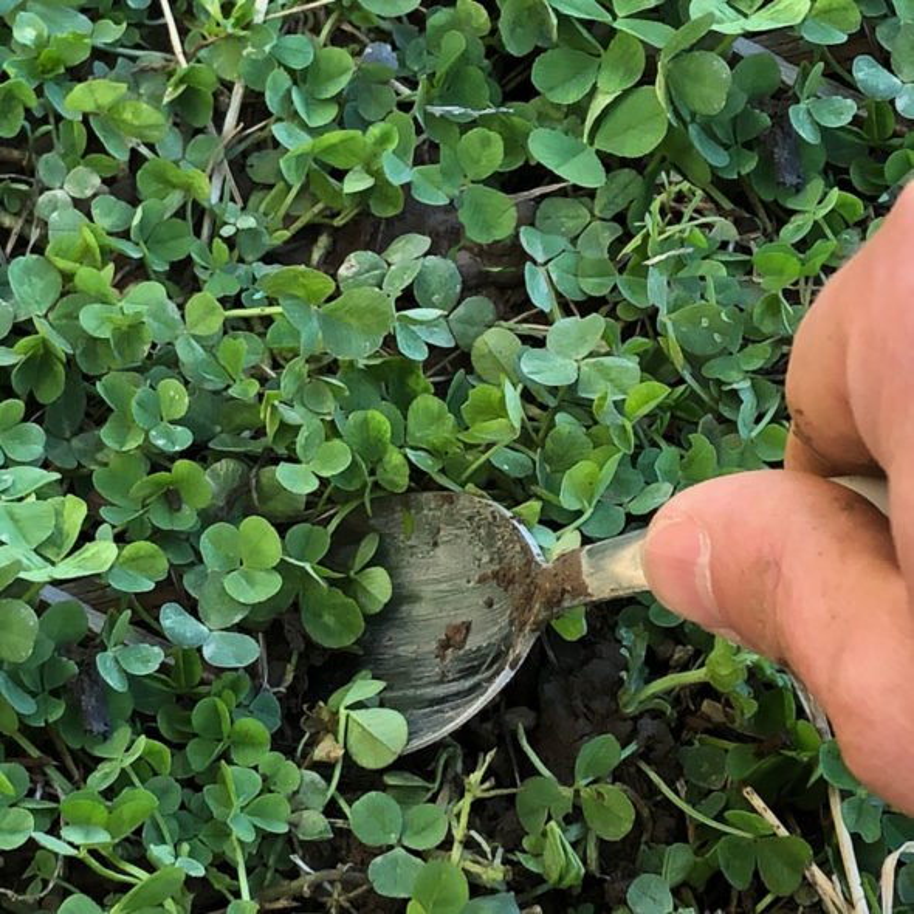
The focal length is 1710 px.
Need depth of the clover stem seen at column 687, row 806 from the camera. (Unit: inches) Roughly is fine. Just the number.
11

